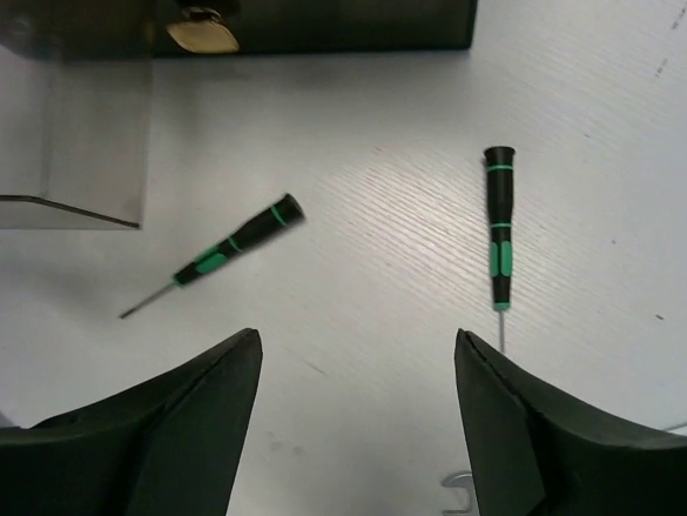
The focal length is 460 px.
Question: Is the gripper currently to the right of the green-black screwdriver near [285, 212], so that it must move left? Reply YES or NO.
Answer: YES

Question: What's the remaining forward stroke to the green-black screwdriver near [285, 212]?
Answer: 14.1 centimeters

